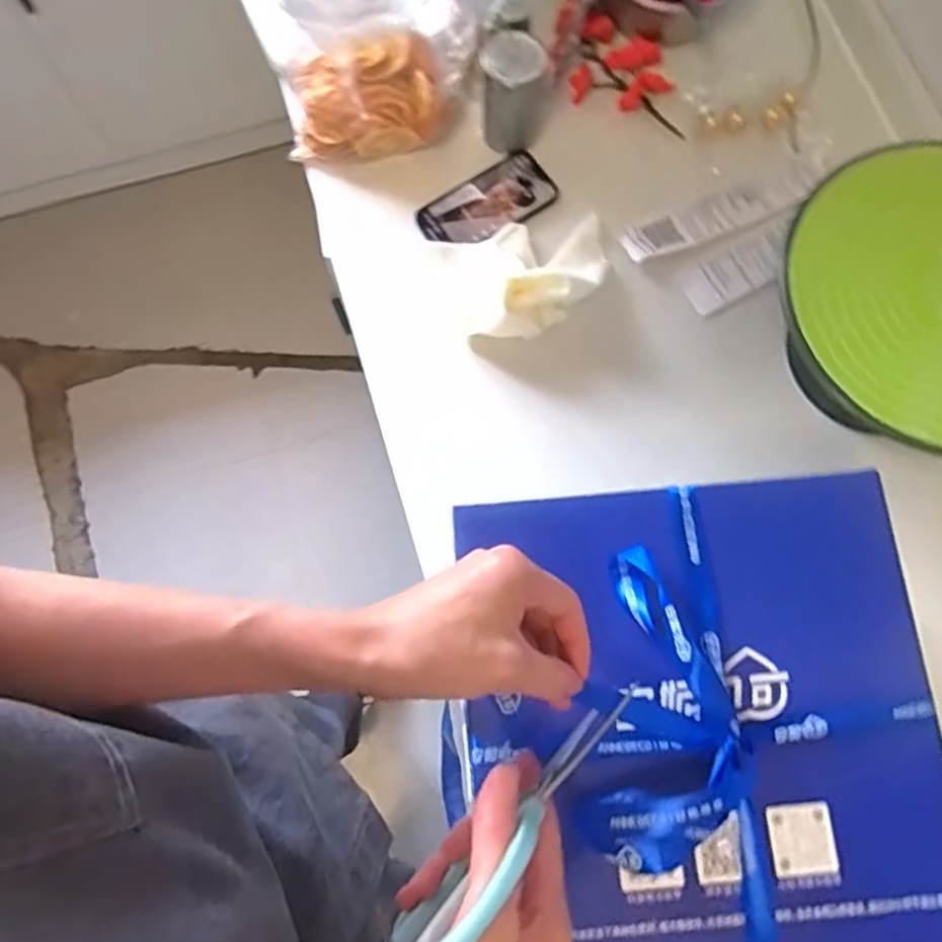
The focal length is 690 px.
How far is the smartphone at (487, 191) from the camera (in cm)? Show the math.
Opposite edges: (428, 241), (545, 172)
Physical size across the line of sight ≈ 14.5 cm
Size in the image = √((545 - 428)² + (241 - 172)²) = 136 px
Distance from the camera = focal length · physical size / size in the image = 690 · 14.5 / 136 = 73.6 cm
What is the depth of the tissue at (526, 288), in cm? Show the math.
Opposite edges: (452, 304), (606, 256)
Physical size across the line of sight ≈ 16.2 cm
Size in the image = √((606 - 452)² + (304 - 256)²) = 161 px
Distance from the camera = focal length · physical size / size in the image = 690 · 16.2 / 161 = 69.4 cm
